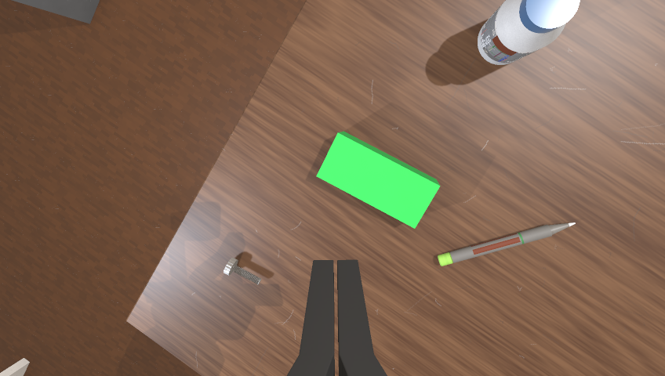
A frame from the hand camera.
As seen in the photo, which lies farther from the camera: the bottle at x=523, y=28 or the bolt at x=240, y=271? bolt
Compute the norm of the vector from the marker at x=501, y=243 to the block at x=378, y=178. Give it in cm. 13.6
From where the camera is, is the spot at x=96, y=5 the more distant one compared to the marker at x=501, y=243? yep
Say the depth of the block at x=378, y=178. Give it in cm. 33.2
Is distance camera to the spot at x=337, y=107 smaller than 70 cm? yep
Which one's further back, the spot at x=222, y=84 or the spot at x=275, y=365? spot at x=222, y=84
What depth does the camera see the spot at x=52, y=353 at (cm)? 155.4
